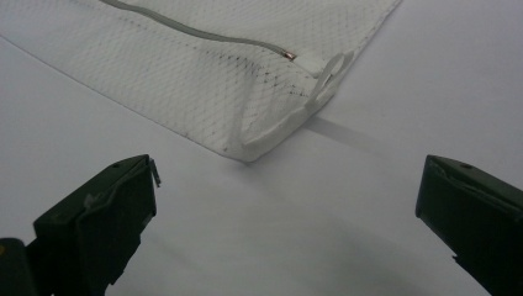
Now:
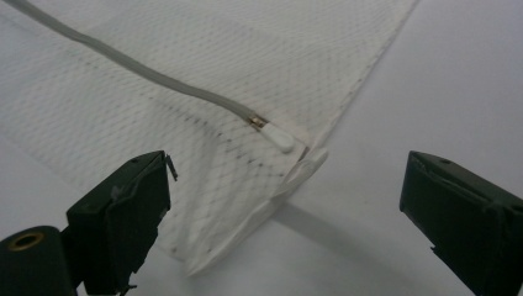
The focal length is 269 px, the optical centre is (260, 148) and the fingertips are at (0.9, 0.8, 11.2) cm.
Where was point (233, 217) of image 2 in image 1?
[276, 115]
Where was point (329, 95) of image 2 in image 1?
[348, 38]
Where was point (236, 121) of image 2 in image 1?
[271, 54]
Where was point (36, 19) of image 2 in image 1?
out of view
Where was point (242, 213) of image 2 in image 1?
[282, 114]
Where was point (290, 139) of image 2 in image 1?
[317, 67]
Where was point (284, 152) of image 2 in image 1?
[313, 76]
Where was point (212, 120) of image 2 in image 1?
[251, 56]
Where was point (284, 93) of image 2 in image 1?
[310, 37]
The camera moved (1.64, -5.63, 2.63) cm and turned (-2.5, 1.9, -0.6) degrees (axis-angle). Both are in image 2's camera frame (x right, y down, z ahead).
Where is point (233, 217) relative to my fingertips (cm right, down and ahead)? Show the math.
In image 1: (276, 115)
Lens distortion: small
Without the rotation = (276, 115) rotated by (2.5, -1.9, 0.6) degrees = (268, 103)
Disparity in y = 103 - 217 = -114 px
Pixels from centre = 103 - 148 = -45 px
Depth = (focal length × move down - pixels from centre × move ahead) / disparity = (269 × (-5.63) - (-45) × 2.63) / (-114) = (-1514.47 - (-118.35)) / (-114) = -1396.12 / (-114) = 12.2 cm
Right of the camera = (x - centre x) × depth / focal length = (233 - 260) × 12.2 / 269 = -1.2 cm
Down from the camera = (y - centre y) × depth / focal length = (217 - 148) × 12.2 / 269 = 3.1 cm
From the fingertips = (right, down, depth) - fingertips = (-1.2, 3.1, 12.2) - (0.9, 0.8, 11.2) = (-2.1, 2.3, 1.0) cm
Between the fingers? no
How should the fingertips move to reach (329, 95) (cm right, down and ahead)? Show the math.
In image 1: (348, 38)
Lens distortion: small
Without the rotation = (348, 38) rotated by (2.5, -1.9, 0.6) degrees = (341, 26)
Disparity in y = 26 - 95 = -69 px
Pixels from centre = 26 - 148 = -122 px
Depth = (focal length × move down - pixels from centre × move ahead) / disparity = (269 × (-5.63) - (-122) × 2.63) / (-69) = (-1514.47 - (-320.86)) / (-69) = -1193.61 / (-69) = 17.3 cm
Right of the camera = (x - centre x) × depth / focal length = (329 - 260) × 17.3 / 269 = 4.4 cm
Down from the camera = (y - centre y) × depth / focal length = (95 - 148) × 17.3 / 269 = -3.4 cm
From the fingertips = (right, down, depth) - fingertips = (4.4, -3.4, 17.3) - (0.9, 0.8, 11.2) = (3.5, -4.2, 6.1) cm
Between the fingers? no
